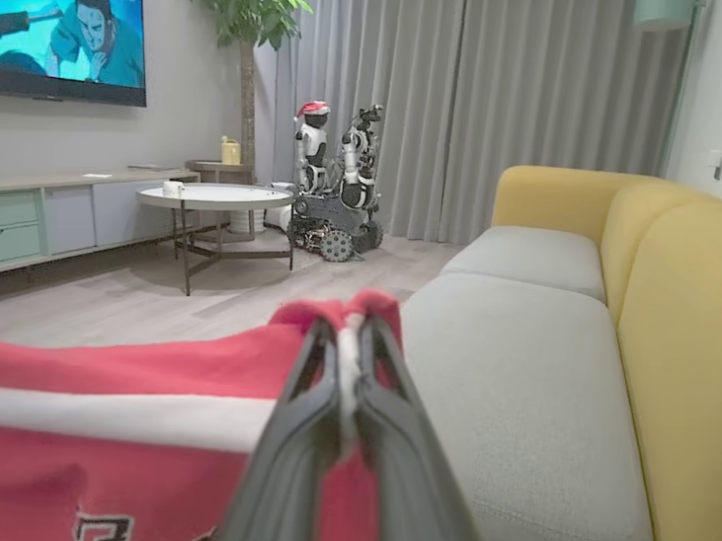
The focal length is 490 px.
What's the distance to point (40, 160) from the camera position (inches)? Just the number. 94.1
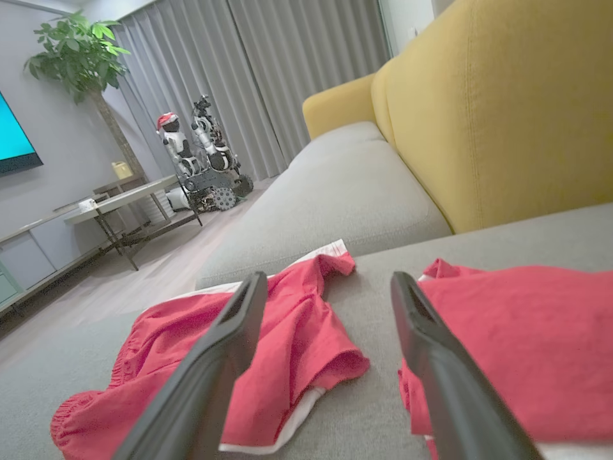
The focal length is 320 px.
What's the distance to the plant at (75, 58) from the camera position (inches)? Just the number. 114.7
